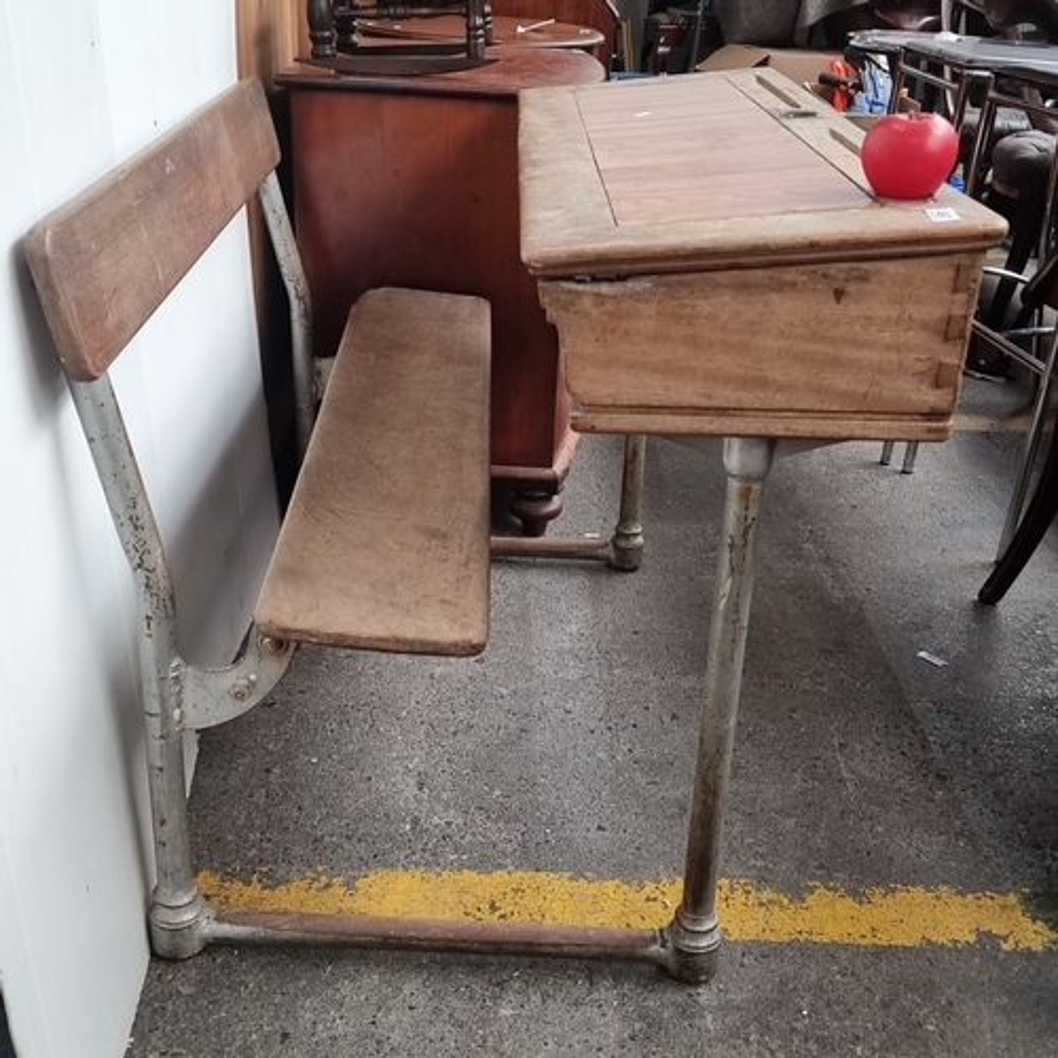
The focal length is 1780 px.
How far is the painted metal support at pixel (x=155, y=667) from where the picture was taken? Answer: Roughly 1.6 meters from the viewpoint.
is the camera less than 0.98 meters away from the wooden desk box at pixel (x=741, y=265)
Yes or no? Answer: no
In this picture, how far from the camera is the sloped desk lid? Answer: It's 1.6 meters away.
